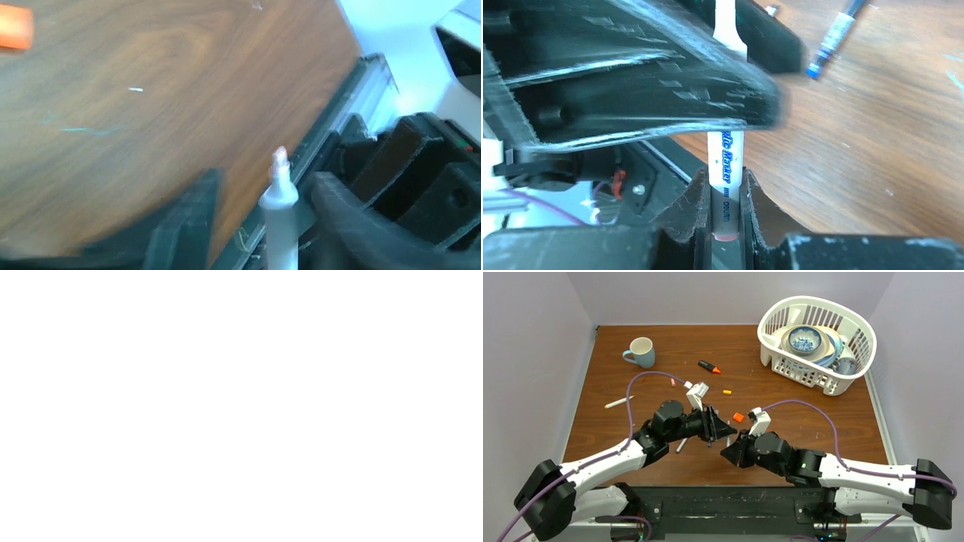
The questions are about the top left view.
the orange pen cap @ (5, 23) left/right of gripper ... left
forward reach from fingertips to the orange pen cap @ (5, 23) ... 113 millimeters
